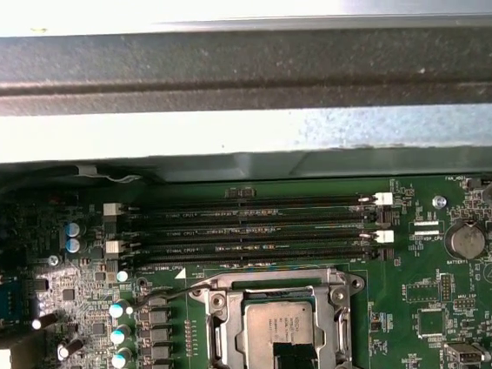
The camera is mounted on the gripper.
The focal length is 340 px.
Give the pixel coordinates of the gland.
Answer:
gland not visible
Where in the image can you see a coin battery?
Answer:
(463, 238)
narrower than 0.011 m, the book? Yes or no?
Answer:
book not found
